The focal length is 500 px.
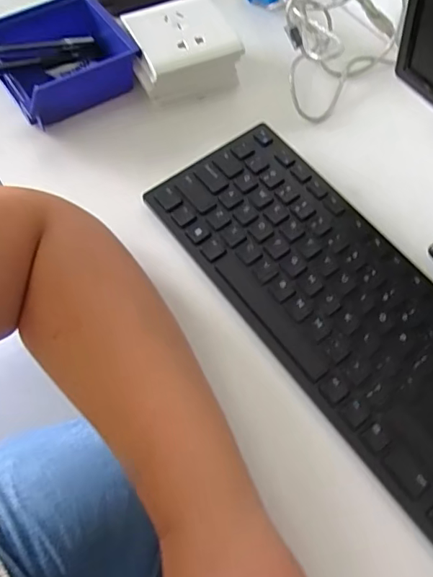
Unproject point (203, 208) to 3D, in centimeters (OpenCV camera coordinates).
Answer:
(-1.0, -6.3, 39.5)

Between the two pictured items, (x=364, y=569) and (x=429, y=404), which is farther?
(x=429, y=404)

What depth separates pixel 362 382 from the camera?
1.083ft

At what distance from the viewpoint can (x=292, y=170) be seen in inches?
15.96

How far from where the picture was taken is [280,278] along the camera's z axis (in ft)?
1.201

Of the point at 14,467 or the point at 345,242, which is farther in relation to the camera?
the point at 14,467

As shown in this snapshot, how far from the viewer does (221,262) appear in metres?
0.375

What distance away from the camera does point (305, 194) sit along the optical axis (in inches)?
15.66

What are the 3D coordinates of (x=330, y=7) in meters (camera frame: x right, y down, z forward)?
(0.111, -0.273, 0.480)

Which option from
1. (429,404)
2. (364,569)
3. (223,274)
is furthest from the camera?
(223,274)

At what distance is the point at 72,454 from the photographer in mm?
512

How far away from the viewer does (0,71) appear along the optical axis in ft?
1.454

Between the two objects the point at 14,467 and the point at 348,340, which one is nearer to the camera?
the point at 348,340

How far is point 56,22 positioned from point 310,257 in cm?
32.9

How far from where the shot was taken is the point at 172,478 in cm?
26.6

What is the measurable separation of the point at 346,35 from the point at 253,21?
10.6 centimetres

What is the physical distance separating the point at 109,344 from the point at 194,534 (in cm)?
11.0

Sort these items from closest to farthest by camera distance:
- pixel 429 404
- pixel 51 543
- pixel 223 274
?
pixel 429 404
pixel 223 274
pixel 51 543

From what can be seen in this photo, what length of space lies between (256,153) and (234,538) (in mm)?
287

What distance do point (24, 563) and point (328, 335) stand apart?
0.345 meters

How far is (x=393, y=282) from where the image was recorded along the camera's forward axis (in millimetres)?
359

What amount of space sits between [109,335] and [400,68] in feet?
0.951

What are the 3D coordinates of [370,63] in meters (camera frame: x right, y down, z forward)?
(0.151, -0.220, 0.485)
